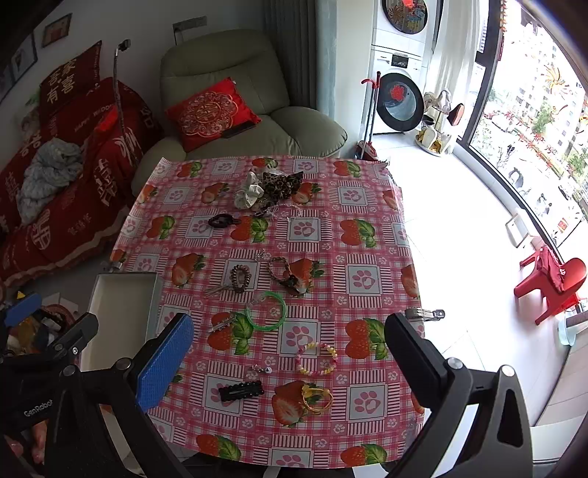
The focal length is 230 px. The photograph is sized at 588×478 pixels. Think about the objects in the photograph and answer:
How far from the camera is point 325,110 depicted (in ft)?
3.544

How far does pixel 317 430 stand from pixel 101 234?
4.680ft

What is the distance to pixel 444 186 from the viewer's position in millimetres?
1481

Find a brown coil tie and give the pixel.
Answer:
[239,278]

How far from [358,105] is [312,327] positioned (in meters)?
1.381

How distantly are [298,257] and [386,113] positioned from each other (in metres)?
1.660

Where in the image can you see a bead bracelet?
[317, 359]

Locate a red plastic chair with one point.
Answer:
(548, 285)

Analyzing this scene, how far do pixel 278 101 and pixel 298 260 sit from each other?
1161 millimetres

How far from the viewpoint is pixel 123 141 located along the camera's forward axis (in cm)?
83.7

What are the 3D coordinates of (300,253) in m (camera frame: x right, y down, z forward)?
(0.026, 0.005, 0.486)

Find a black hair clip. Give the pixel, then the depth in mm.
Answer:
(241, 391), 332 mm

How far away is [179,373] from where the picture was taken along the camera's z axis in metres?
0.349

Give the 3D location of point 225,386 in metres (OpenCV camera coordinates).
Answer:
(-0.112, 0.242, 0.341)

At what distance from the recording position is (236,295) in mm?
438

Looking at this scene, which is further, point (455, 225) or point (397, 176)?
point (397, 176)

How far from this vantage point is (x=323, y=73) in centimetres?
89.0

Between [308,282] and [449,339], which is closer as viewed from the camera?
[308,282]

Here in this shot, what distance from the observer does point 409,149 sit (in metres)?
1.739

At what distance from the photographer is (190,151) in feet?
3.140

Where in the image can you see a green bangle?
(265, 311)

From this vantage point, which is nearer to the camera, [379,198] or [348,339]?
[348,339]
